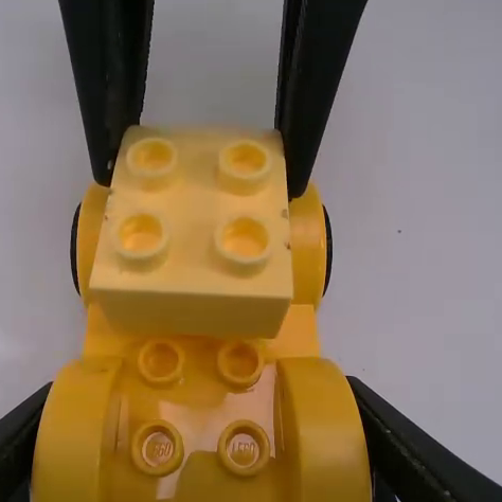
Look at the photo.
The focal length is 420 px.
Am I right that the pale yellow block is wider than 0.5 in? yep
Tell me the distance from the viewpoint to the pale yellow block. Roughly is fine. 3 in
